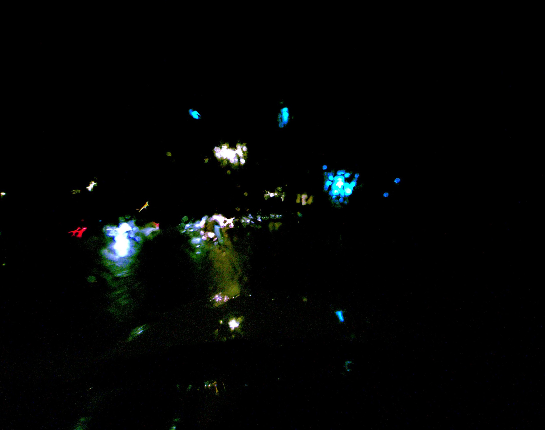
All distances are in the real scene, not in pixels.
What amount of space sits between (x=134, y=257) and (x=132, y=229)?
1277 cm

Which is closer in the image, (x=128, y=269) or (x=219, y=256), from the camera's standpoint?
(x=128, y=269)

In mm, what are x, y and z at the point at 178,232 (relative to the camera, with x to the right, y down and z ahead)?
(-8219, 1530, 17170)

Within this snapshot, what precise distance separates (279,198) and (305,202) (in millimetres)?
46242

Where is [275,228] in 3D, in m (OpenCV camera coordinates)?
(-0.40, 4.96, 68.95)

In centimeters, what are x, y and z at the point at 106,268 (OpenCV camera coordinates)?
(-527, 169, 634)

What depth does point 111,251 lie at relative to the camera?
9912 mm

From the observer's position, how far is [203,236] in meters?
17.4

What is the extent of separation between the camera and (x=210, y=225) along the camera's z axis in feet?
92.7

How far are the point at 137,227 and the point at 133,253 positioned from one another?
474 inches

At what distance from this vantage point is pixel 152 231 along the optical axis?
69.6 feet

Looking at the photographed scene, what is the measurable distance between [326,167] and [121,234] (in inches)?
741

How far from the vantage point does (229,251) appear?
9246 mm

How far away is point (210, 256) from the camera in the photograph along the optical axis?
8219 mm

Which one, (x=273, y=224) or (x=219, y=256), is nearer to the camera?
(x=219, y=256)

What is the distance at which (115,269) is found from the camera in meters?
6.36

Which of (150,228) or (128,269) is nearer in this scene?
(128,269)

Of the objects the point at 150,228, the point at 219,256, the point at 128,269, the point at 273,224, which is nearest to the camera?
the point at 128,269

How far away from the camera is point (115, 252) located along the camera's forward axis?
9.69m

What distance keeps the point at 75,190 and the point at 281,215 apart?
51618mm

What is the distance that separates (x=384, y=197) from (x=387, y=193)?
208 millimetres

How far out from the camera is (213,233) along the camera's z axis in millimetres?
18832

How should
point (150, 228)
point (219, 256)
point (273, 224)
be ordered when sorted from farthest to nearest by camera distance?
point (273, 224) → point (150, 228) → point (219, 256)
